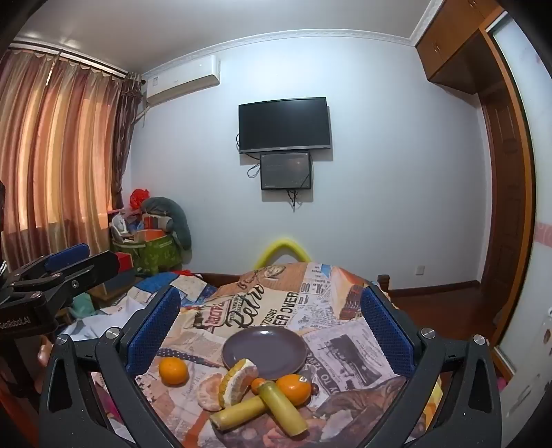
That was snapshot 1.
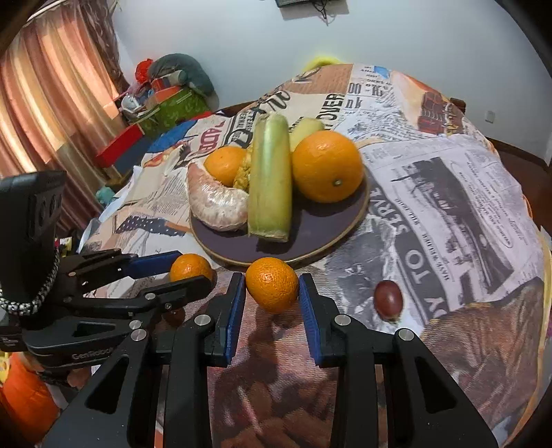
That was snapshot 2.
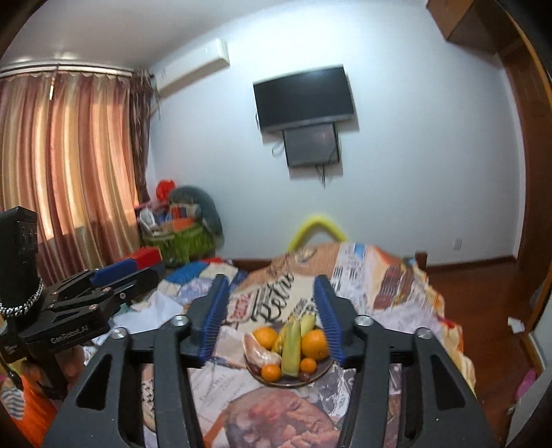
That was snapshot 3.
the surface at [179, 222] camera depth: 169 centimetres.
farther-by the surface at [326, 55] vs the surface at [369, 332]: 116 centimetres.
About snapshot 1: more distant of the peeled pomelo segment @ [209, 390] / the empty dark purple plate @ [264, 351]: The empty dark purple plate.
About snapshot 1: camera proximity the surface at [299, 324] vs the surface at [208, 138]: The surface at [299, 324].
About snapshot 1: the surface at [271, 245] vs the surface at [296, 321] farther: The surface at [271, 245].
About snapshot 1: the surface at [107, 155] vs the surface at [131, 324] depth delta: 153 centimetres.
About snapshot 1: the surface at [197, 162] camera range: 181 centimetres.
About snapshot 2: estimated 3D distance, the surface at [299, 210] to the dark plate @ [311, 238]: 4 centimetres.
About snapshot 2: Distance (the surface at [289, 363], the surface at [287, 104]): 48 centimetres.
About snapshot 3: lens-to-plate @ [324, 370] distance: 33 centimetres.
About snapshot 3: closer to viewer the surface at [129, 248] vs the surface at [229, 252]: The surface at [129, 248].
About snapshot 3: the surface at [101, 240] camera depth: 148 centimetres.
